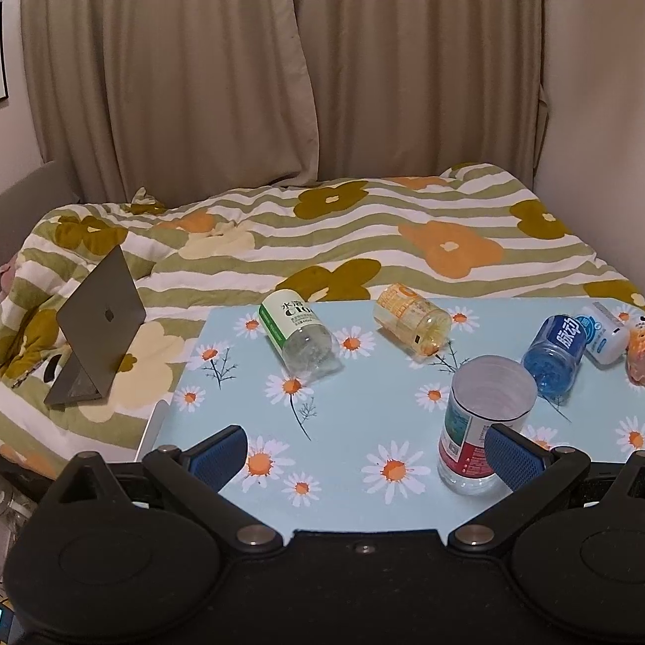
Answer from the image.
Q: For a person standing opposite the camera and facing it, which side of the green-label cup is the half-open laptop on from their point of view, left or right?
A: Right
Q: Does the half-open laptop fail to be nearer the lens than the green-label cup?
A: Yes
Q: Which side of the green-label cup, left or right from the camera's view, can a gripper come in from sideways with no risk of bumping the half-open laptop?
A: Right
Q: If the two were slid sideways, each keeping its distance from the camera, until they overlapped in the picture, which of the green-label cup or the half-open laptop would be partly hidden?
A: The half-open laptop
